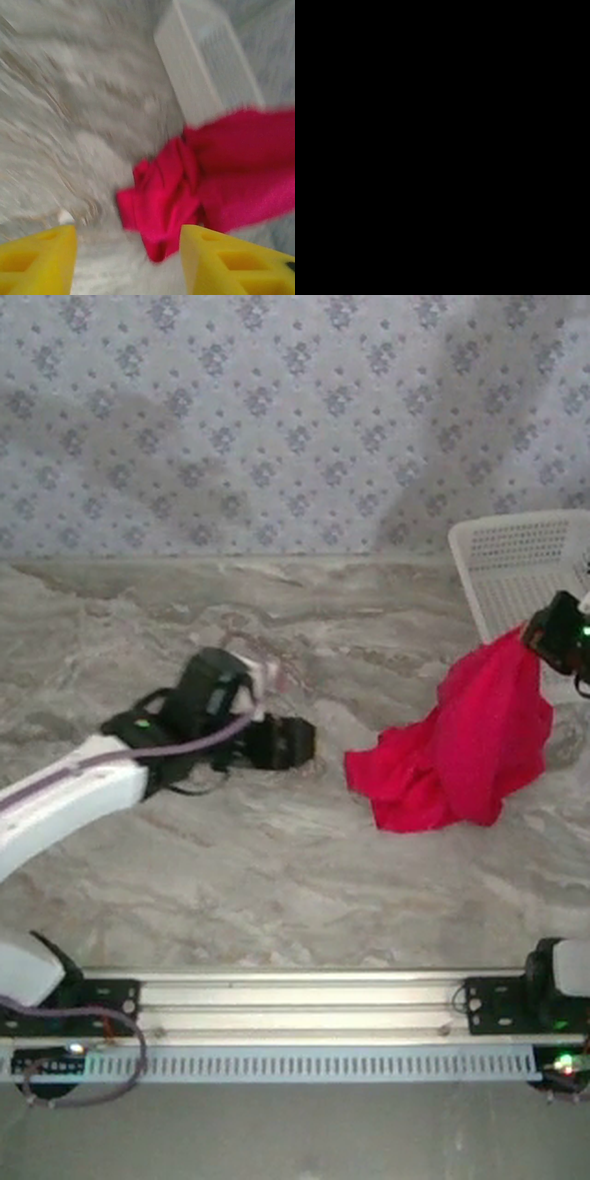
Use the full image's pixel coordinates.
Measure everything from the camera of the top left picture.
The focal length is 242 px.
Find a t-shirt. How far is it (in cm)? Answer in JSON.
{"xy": [183, 191], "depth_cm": 39.7}
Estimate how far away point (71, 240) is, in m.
0.088
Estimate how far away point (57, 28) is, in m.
0.408
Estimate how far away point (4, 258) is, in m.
0.069
